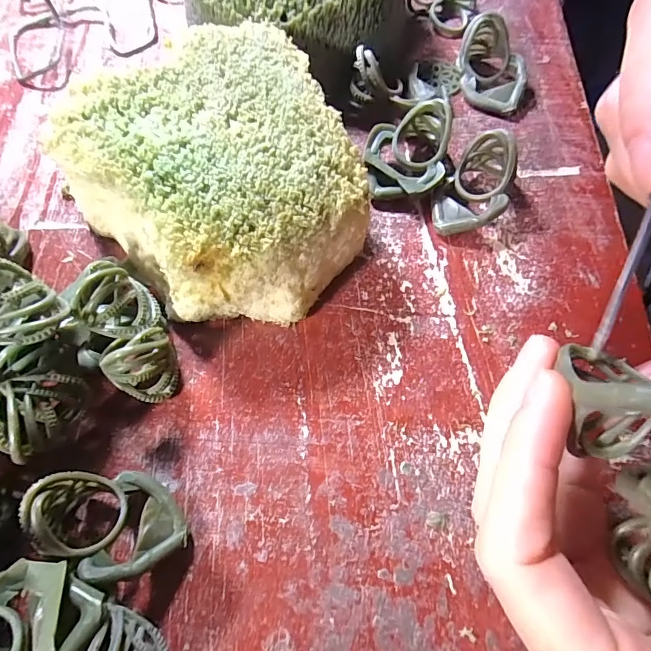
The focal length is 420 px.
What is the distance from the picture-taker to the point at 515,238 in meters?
0.177

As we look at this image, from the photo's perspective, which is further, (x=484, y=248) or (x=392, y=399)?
(x=484, y=248)

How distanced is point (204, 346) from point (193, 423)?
0.029m

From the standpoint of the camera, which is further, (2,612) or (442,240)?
(442,240)

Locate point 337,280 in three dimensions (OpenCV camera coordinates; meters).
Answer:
(0.005, -0.018, 0.170)

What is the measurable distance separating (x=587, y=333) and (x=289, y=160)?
0.127 meters

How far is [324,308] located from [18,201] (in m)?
0.146

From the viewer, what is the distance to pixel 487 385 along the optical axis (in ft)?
0.499

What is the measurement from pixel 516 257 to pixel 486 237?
0.58 inches

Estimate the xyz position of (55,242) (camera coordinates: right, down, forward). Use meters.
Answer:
(-0.115, -0.036, 0.178)

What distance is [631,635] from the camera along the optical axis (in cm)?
8.6

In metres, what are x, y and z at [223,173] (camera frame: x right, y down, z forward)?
(-0.034, -0.050, 0.138)

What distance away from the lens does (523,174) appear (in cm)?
19.2

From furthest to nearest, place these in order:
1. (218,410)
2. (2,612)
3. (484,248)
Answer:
(484,248) > (218,410) > (2,612)

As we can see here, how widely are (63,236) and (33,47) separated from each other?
12.9cm

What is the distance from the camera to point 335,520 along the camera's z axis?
0.136m

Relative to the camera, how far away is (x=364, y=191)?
0.469ft

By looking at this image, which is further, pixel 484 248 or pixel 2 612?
pixel 484 248

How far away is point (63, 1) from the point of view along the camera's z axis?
24.0cm

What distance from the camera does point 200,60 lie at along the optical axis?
0.159m

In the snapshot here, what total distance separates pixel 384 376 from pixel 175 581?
9.4 cm

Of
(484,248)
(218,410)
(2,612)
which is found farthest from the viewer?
(484,248)

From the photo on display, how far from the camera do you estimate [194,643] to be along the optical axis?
0.405 ft
